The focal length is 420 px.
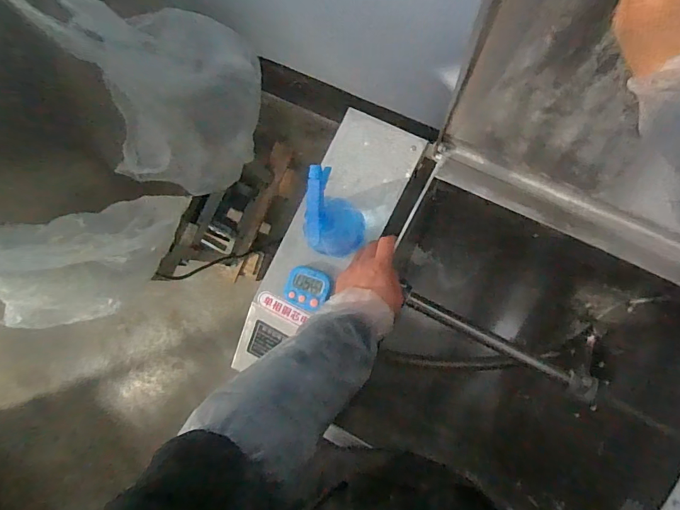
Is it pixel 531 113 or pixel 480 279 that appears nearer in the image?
pixel 531 113

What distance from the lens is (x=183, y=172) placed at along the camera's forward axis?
0.894 m

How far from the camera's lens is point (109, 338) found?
176.8 cm

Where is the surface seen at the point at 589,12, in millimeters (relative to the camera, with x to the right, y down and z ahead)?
(262, -255, 431)

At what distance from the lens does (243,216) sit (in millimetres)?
1516

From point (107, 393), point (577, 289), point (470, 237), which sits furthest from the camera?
point (107, 393)

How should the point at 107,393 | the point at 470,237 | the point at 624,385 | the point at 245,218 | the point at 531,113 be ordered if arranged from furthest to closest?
the point at 107,393 → the point at 245,218 → the point at 470,237 → the point at 624,385 → the point at 531,113

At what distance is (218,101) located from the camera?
0.830 m

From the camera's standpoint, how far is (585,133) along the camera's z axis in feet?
1.750

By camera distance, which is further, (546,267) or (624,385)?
(546,267)

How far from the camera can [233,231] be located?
4.970ft

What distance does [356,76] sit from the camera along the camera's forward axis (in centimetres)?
120.6

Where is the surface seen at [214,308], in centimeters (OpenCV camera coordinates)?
(-50.2, 21.3, 168.2)

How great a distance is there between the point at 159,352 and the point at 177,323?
5.57 inches

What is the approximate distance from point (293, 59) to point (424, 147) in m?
0.818

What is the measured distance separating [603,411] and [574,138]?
504 millimetres

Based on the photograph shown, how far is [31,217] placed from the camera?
80.7 cm

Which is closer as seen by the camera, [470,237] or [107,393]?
[470,237]

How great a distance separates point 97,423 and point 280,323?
150.4 centimetres

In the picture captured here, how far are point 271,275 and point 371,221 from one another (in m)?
0.184

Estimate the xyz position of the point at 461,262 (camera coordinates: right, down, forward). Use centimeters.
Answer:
(30.5, 1.8, 103.9)

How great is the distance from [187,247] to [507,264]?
0.888 metres

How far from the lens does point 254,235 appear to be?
1.510 meters
